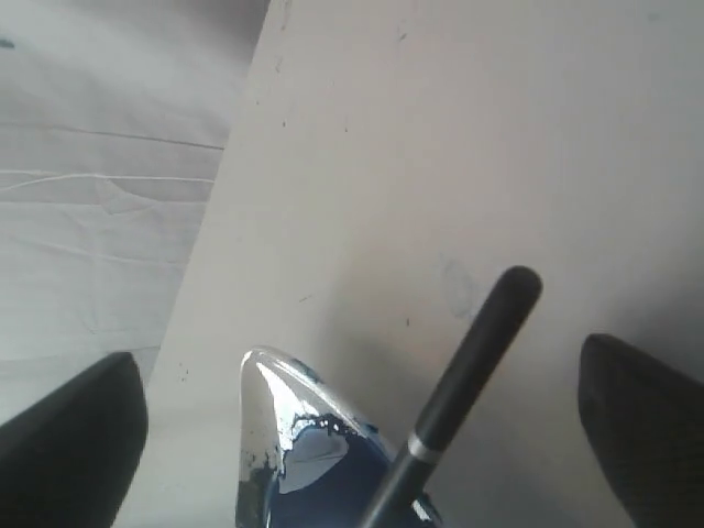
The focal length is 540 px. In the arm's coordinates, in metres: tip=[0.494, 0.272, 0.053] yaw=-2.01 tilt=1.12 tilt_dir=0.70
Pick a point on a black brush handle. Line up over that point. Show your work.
Black brush handle: at (512, 299)
Spot straight below the gripper: (529, 373)
Offset right in the image ≈ 0.027 m (as if seen from straight overhead; perspective puts the point's pixel left of the landing spot)
Offset up in the image ≈ 0.023 m
Image right, in the arm's axes = (cos(yaw), sin(yaw)) = (cos(-2.01), sin(-2.01)) = (-0.425, -0.905)
Image up, in the arm's axes = (-sin(yaw), cos(yaw)) = (0.905, -0.425)
Move = offset right × image right + offset up × image up = 0.027 × (-0.425, -0.905) + 0.023 × (0.905, -0.425) = (0.009, -0.034) m
Target = tip + move = (0.494, 0.272) + (0.009, -0.034) = (0.503, 0.238) m
Length of the move = √(0.009² + (-0.034)²) = 0.035 m
Lined up before the move (within 0.02 m)? 0.035 ≥ 0.02, so no
